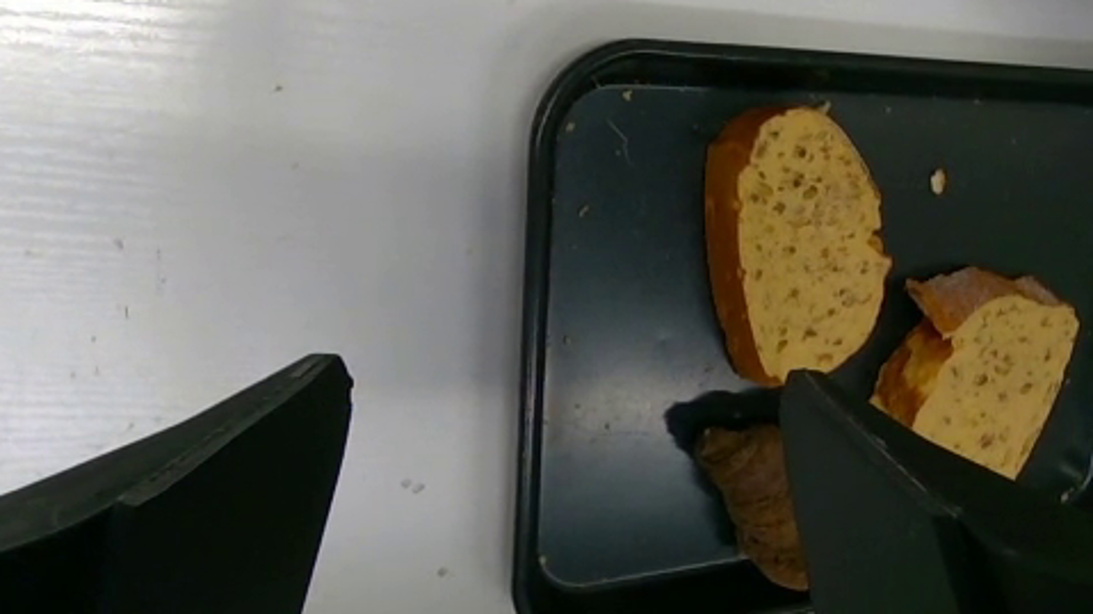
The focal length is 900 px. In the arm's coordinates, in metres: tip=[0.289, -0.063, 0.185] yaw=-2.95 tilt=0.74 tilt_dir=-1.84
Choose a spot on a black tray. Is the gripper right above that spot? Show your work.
Black tray: pixel (1085, 174)
Going straight down, the gripper lands at: (389, 215)
Gap right in the image ~ 0.323 m
Gap up in the image ~ 0.002 m
Image right, in the arm's axes = (cos(yaw), sin(yaw)) = (cos(-2.95), sin(-2.95)) = (-0.982, -0.190)
Image up, in the arm's axes = (-sin(yaw), cos(yaw)) = (0.190, -0.982)
Move = gap right * image right + gap up * image up = 0.323 * (-0.982, -0.190) + 0.002 * (0.190, -0.982) = (-0.317, -0.063) m
New position = tip + move = (0.289, -0.063) + (-0.317, -0.063) = (-0.028, -0.126) m
Length of the move = sqrt((-0.317)**2 + (-0.063)**2) = 0.323 m
Lined up (within 0.02 m)? 0.323 >= 0.02, so no
